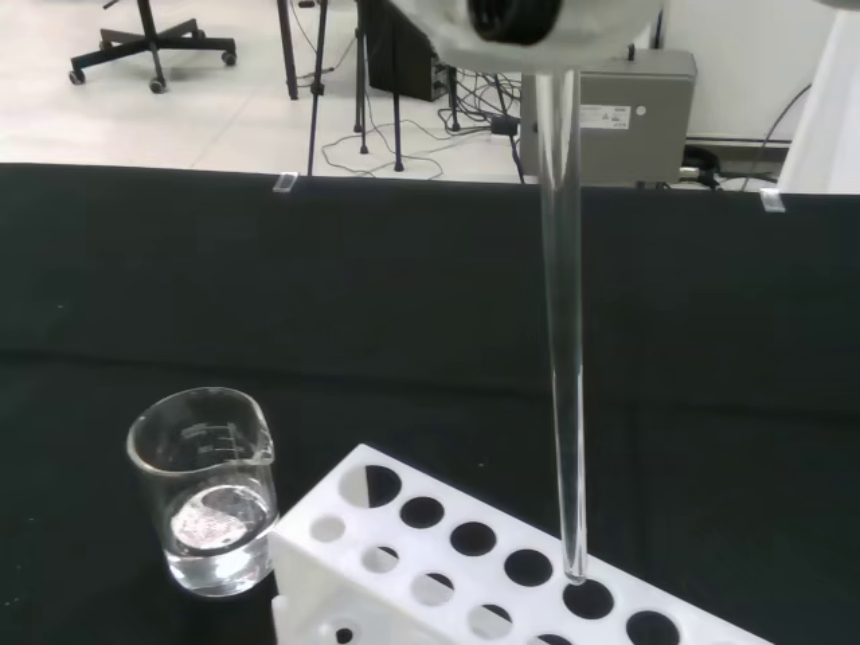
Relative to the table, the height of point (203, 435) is 6.6cm.
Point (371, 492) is 7.2cm above the table.
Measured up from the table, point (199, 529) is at 5.0cm.
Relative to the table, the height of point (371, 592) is 8.8cm.
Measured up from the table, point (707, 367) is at 0.0cm.
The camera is 38.5cm above the table.
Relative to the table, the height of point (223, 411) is 8.1cm.
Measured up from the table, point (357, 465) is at 8.7cm.
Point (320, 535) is 8.5cm above the table.
